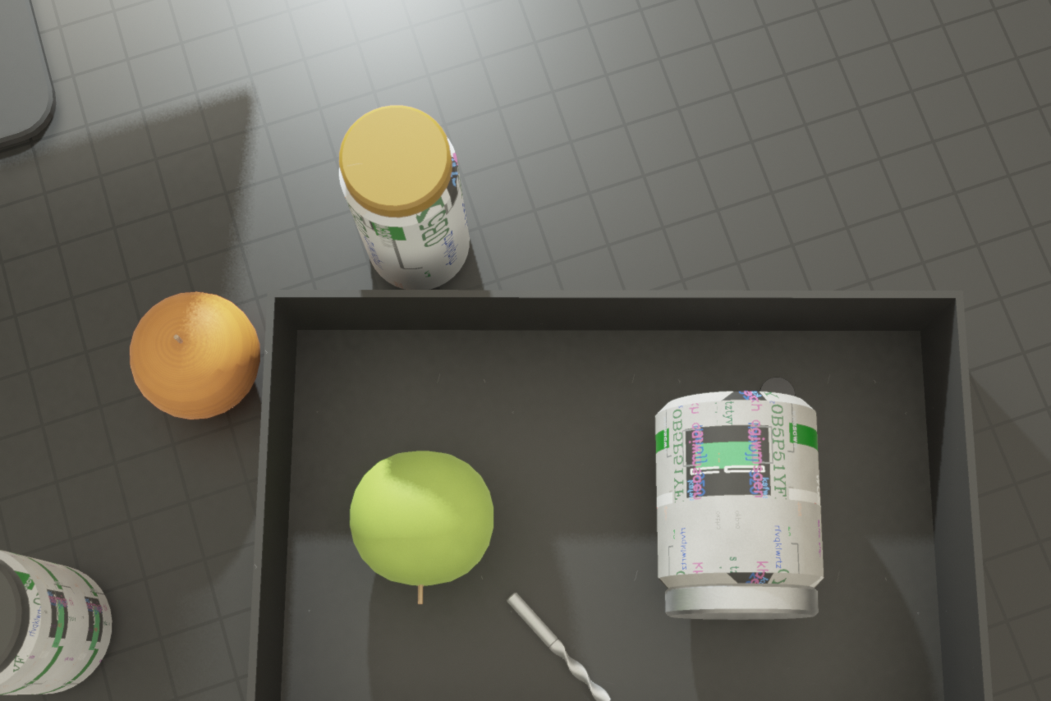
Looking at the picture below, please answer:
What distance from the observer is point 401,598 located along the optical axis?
2.571 feet

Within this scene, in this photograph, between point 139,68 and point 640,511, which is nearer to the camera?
point 640,511

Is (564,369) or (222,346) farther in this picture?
(564,369)

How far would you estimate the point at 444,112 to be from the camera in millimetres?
857

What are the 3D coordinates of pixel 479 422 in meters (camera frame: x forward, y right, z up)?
(0.807, -0.027, -0.042)

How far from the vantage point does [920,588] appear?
2.565 feet

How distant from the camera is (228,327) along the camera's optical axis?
765 millimetres

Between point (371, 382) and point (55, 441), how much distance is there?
19.0cm

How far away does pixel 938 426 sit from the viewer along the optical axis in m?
0.779

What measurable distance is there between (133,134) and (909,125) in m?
0.483

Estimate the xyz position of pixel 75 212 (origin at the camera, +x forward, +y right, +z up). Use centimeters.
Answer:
(84.4, -27.7, 8.5)

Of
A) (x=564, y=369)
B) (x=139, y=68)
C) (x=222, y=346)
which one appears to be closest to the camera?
(x=222, y=346)

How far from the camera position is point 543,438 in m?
0.805

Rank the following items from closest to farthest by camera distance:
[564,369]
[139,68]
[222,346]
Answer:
[222,346], [564,369], [139,68]

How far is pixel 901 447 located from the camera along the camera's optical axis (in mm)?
801

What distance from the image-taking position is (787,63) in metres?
0.862

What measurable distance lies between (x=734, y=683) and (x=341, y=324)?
0.306 metres

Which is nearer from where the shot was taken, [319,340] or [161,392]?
[161,392]

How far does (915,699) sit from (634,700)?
0.157 metres

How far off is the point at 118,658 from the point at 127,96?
0.345 metres

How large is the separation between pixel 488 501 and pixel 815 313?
8.46 inches

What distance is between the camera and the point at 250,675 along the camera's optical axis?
0.704 meters

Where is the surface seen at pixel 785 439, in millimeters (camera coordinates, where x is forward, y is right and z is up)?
(719, 136, -47)
